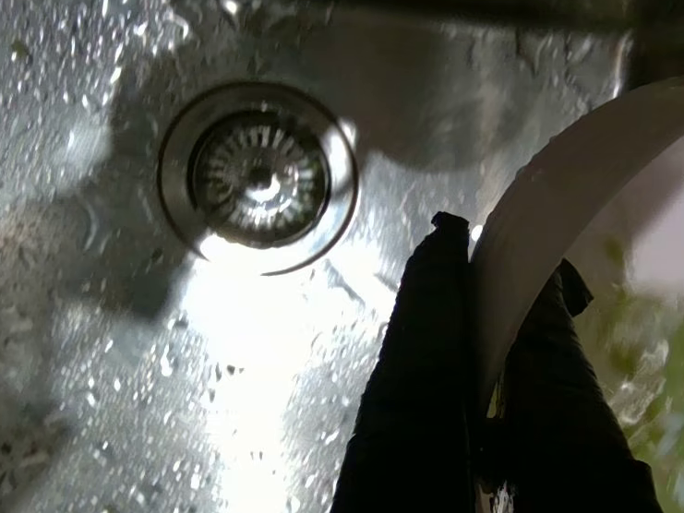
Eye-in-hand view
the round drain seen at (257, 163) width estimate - 5 inches
